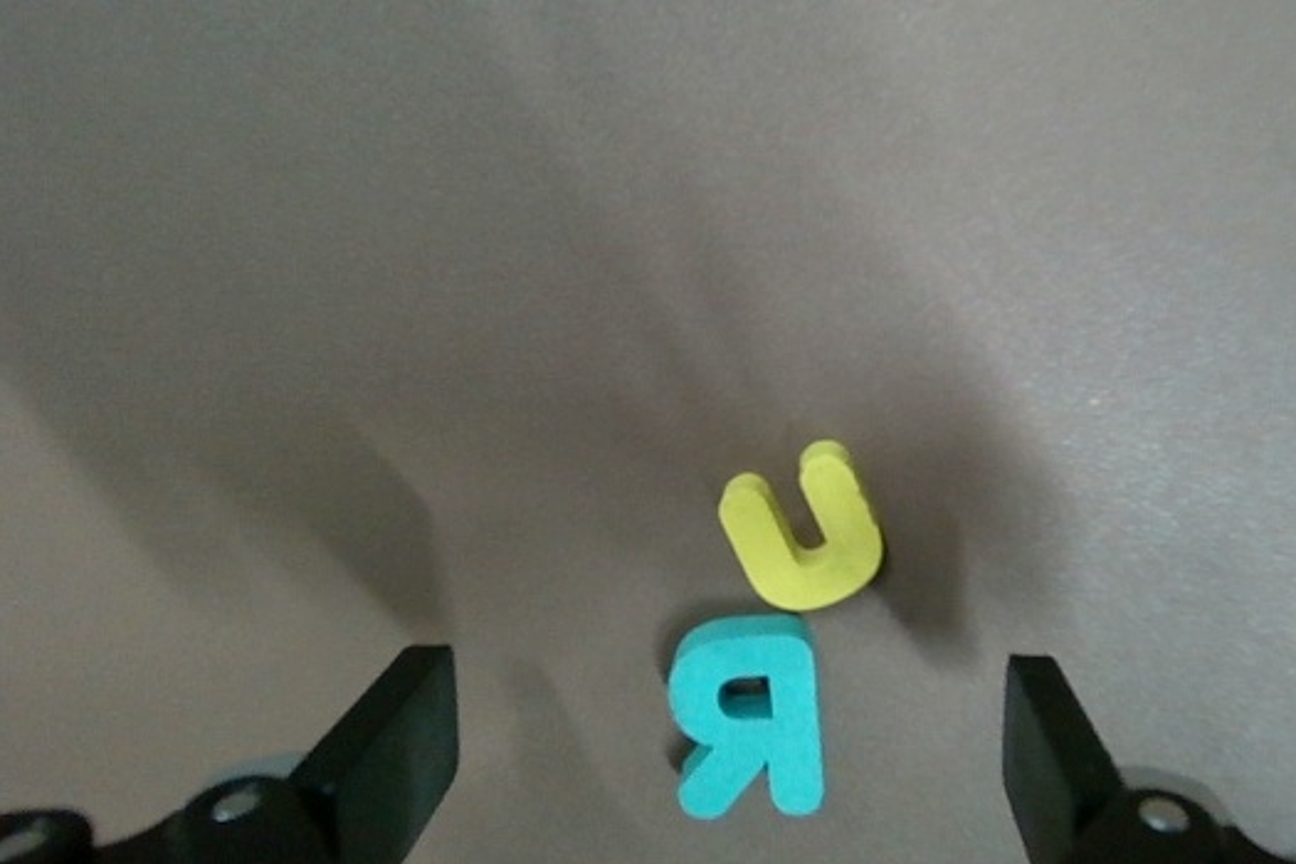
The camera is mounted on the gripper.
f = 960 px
[request] Compared to 2 inches, is the teal letter wider?
[reply] no
